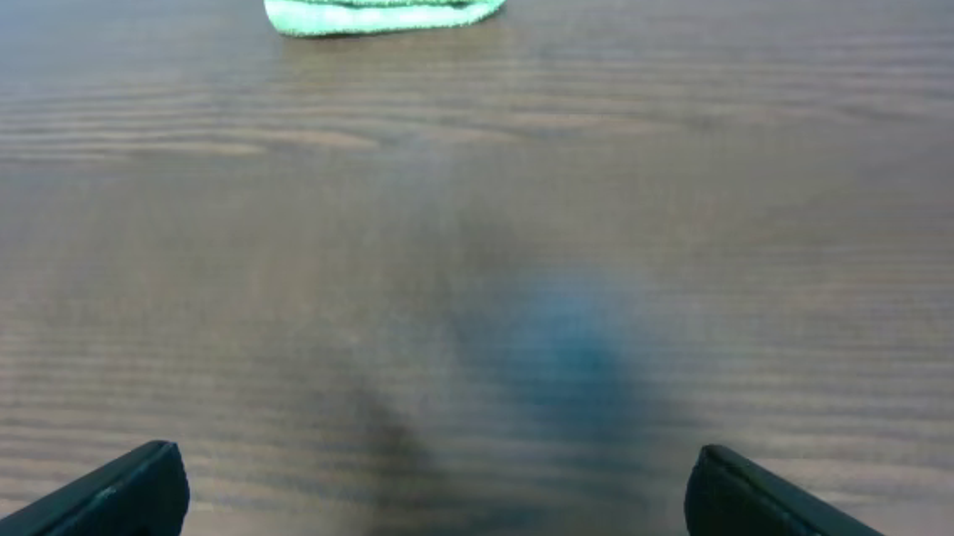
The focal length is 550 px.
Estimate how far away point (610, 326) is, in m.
0.217
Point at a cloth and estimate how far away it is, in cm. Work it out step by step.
Pixel: (319, 5)
Opposite edges: (266, 5), (501, 5)
Apparent size = 501 - 266 = 235 px
Physical size ~ 14.5 cm
Distance = focal length * physical size / apparent size = 550 * 14.5 / 235 = 33.9 cm
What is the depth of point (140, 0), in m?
0.394
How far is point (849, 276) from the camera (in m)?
0.222
